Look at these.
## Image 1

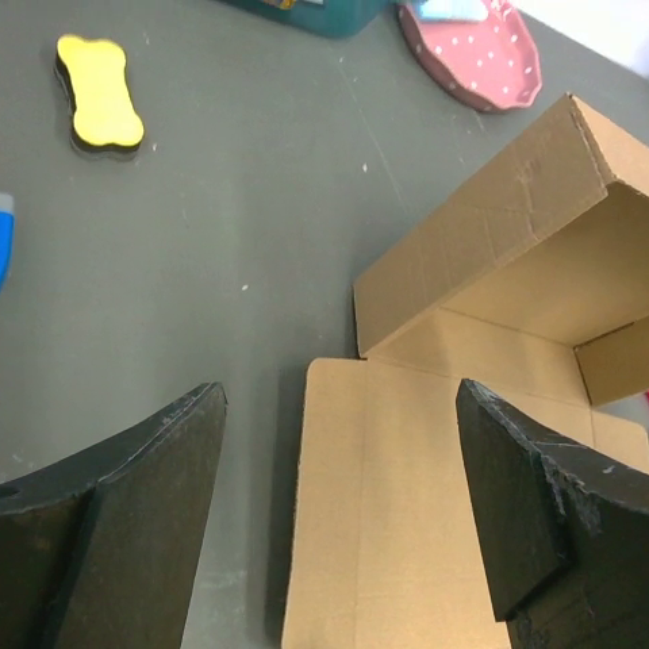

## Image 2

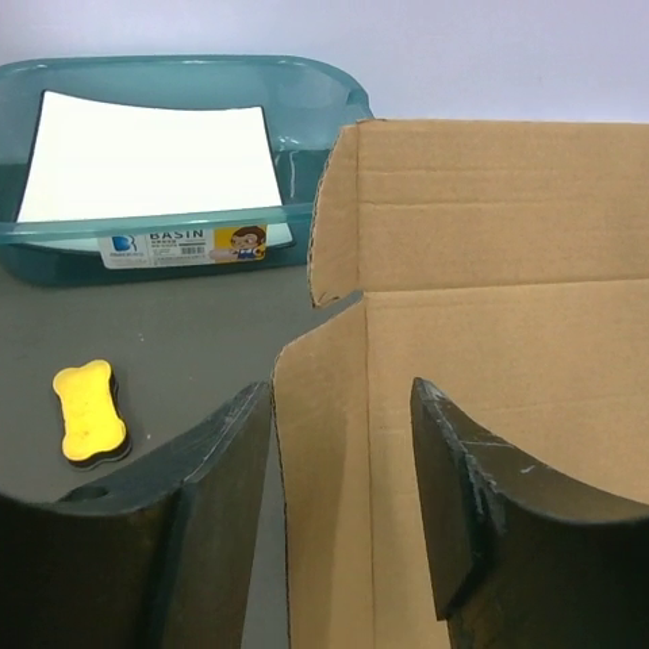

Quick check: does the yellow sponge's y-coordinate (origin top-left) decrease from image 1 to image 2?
No.

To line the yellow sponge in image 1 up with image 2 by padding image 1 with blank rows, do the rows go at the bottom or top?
Top.

